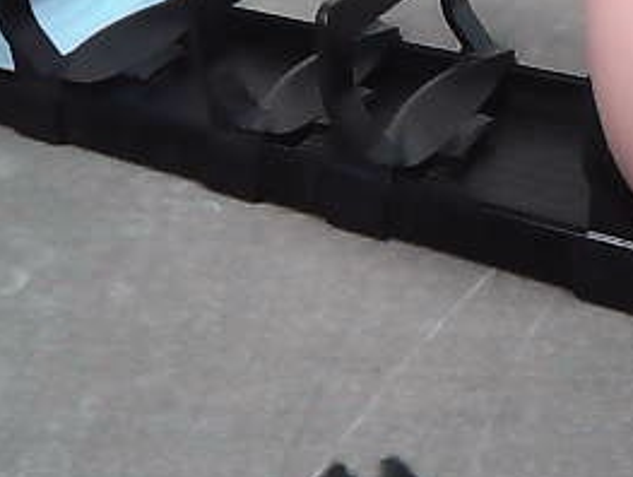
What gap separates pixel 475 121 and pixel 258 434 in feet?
0.565

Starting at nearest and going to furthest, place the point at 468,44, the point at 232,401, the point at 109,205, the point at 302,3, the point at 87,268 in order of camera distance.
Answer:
the point at 232,401 < the point at 87,268 < the point at 109,205 < the point at 468,44 < the point at 302,3

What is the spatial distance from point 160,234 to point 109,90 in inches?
3.94

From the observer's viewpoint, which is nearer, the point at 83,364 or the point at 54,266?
the point at 83,364

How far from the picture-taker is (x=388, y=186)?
0.365m

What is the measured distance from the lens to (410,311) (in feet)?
1.118

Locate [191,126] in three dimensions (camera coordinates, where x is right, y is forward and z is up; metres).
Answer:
(-0.046, 0.401, 0.041)

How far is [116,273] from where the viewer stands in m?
0.366

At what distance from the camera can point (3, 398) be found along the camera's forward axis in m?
0.316

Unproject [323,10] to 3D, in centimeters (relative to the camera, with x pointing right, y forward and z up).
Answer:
(0.2, 35.3, 7.4)

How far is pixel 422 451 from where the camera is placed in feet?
0.951

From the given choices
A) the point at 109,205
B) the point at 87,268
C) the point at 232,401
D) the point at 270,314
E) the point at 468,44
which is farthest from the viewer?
the point at 468,44

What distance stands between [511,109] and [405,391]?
0.165 metres

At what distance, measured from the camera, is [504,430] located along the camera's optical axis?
0.969 ft

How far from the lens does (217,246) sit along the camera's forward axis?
0.376 meters

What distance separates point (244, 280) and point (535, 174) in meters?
0.118

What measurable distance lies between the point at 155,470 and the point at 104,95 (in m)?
0.189

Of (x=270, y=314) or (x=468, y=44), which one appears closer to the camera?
(x=270, y=314)

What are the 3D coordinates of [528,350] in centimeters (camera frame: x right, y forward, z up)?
(6.3, 32.2, -3.3)

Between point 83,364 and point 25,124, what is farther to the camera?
point 25,124

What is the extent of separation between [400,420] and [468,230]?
8.2 cm

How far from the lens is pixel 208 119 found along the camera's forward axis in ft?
1.317

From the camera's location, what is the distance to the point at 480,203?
0.350 metres
